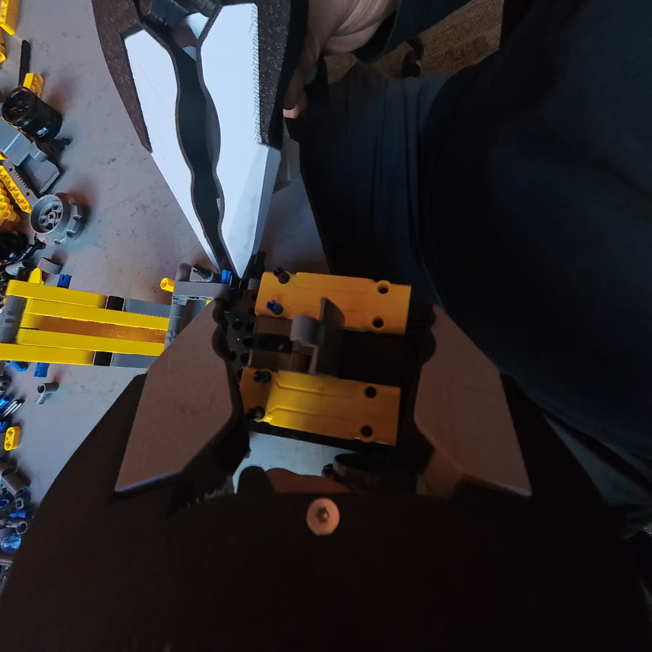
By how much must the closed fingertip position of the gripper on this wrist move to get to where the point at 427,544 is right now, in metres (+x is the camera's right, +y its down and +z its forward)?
(0.018, 0.052, -0.106)

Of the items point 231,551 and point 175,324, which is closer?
point 231,551

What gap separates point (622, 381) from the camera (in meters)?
0.140

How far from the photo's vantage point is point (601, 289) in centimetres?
12.5

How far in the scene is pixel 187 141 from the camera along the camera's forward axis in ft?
0.408

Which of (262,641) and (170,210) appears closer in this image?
(262,641)

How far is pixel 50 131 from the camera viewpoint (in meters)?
0.221

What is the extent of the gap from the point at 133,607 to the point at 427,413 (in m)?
0.067

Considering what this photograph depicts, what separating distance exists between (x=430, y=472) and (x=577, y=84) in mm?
170

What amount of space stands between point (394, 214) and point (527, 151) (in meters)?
0.118

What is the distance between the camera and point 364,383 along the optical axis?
0.117m

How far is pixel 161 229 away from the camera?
193 millimetres

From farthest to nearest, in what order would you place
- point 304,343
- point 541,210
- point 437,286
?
point 437,286, point 541,210, point 304,343

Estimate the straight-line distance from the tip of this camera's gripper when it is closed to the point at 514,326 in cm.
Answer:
12.2

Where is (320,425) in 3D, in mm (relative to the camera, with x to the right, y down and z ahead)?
(-2, 42, 116)

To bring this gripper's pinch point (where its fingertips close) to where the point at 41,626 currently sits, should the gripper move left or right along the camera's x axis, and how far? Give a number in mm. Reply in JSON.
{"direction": "left", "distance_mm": 43}

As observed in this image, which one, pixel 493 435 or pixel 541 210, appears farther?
pixel 541 210

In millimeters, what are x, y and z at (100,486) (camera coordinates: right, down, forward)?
(-48, 34, 58)

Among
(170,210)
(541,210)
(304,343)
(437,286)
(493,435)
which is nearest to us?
(493,435)

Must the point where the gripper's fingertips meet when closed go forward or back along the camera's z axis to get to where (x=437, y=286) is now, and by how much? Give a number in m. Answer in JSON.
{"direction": "forward", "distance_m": 0.074}

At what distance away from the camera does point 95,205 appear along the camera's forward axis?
20.7 cm

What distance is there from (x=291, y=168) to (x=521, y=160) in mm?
120

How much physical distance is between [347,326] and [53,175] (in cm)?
26.7

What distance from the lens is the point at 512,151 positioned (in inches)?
5.70

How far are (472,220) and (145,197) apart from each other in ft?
0.755

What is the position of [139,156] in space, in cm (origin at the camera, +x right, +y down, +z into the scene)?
(-14.0, -12.7, 20.5)

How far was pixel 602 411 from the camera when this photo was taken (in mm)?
161
